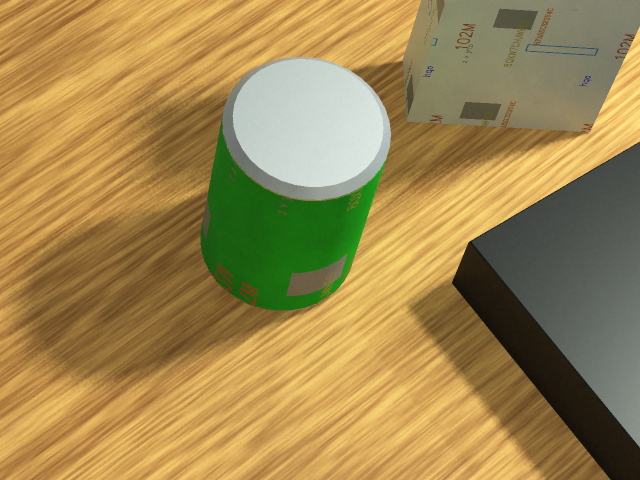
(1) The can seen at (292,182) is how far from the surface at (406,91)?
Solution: 17.6cm
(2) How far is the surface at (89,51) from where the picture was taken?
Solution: 104.0cm
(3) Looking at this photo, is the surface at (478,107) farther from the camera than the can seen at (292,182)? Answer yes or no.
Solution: yes
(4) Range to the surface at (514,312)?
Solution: 96.4cm
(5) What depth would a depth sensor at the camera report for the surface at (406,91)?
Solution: 104.9cm
